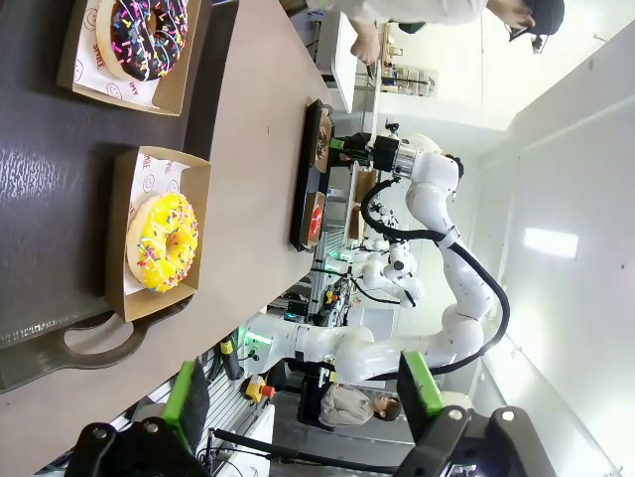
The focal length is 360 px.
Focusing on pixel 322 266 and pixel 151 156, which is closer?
pixel 151 156

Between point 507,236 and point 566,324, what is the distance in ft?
5.89

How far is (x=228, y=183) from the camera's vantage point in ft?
1.72

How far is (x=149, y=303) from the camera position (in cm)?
32.3

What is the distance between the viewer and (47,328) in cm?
21.8

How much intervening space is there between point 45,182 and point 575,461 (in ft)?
9.57

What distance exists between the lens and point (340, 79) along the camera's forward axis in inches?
48.64

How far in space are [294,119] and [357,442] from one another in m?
3.93

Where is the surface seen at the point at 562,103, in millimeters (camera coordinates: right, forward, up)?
(2558, 2839, 1445)

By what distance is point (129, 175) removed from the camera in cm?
25.6

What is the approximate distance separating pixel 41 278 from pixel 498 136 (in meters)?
4.86

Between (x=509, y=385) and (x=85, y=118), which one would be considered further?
(x=509, y=385)

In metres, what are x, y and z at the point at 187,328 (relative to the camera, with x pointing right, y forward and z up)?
(-0.165, 0.451, -0.110)

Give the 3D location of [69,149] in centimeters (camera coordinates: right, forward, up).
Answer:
(-18.2, 22.2, 7.2)

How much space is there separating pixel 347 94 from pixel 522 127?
3517 mm

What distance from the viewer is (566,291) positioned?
8.195 feet

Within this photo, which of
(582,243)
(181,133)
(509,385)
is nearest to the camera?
(181,133)

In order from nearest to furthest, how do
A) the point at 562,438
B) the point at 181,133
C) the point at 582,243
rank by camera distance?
the point at 181,133
the point at 562,438
the point at 582,243

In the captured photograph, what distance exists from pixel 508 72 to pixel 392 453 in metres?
4.73

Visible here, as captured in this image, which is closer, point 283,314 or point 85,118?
point 85,118

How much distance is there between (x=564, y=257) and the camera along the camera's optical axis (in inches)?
103.00

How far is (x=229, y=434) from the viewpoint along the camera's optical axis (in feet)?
2.40

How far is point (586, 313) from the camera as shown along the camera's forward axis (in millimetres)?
2123
